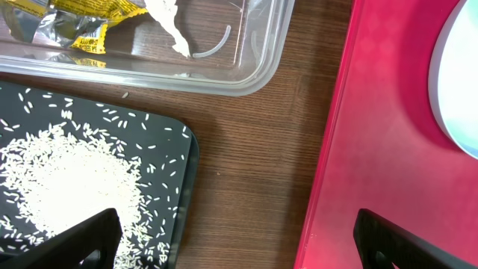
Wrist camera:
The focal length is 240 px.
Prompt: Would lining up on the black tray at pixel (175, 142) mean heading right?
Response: no

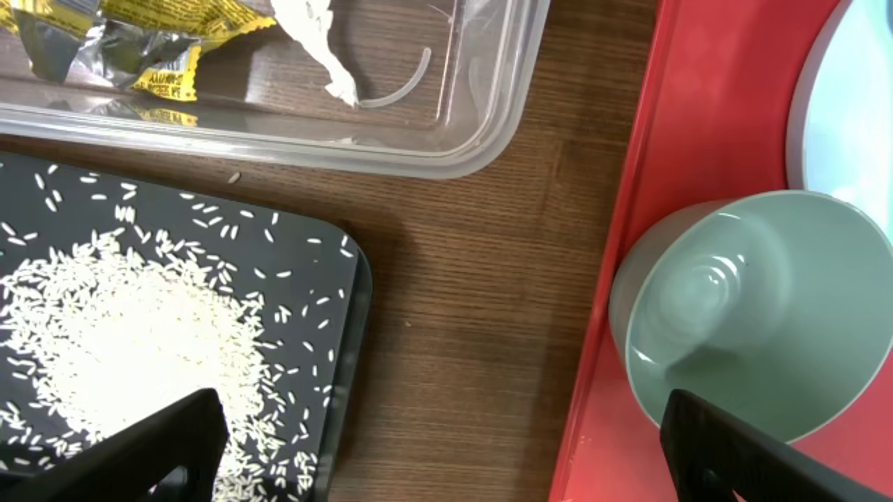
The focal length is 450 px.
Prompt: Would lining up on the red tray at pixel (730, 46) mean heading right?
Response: yes

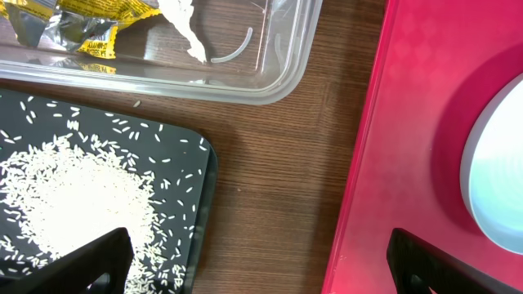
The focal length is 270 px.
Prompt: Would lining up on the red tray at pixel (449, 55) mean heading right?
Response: yes

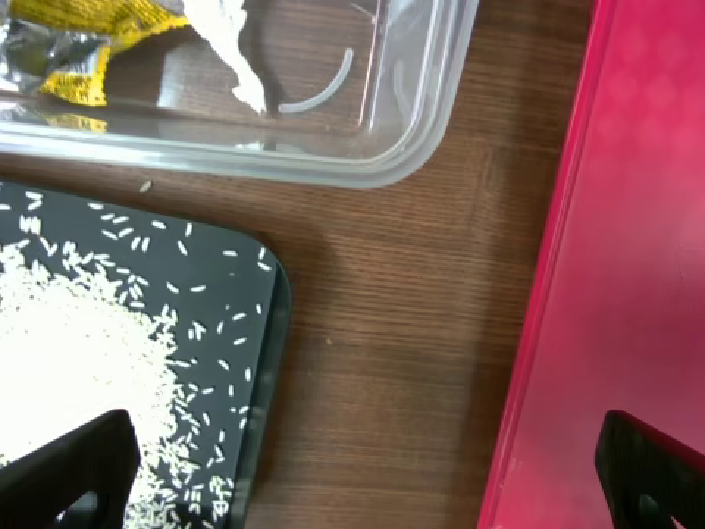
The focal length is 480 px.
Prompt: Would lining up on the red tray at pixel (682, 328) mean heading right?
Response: yes

